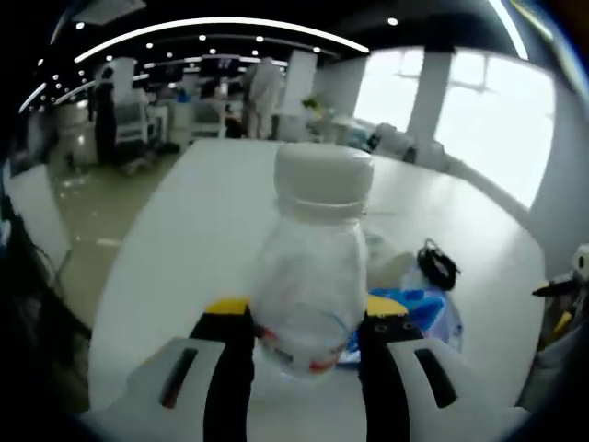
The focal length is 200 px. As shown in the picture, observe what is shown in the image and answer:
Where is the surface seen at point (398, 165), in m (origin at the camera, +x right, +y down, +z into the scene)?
(0.592, -0.310, 1.054)

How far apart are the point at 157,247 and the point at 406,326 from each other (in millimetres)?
305

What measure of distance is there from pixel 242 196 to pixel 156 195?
0.644 feet

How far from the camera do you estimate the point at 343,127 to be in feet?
8.990

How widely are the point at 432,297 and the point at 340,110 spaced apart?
17.285 ft

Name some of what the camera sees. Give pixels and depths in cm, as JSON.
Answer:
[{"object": "upright bottle", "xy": [313, 267], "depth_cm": 6.1}]

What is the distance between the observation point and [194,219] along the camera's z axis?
0.300m

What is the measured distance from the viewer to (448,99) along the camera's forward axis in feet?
5.877

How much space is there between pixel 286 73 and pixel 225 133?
3731mm

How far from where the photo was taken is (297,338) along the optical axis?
0.234ft

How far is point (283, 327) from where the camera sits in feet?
0.232

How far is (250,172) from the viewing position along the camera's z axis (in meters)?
0.505

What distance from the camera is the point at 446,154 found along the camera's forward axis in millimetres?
2059

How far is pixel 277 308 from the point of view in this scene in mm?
68

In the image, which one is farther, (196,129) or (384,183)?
(196,129)

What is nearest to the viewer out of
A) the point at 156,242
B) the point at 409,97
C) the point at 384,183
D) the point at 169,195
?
the point at 156,242

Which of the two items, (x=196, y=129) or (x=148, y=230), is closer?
(x=148, y=230)

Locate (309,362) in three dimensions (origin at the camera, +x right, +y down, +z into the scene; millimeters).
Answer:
(4, 73, 78)
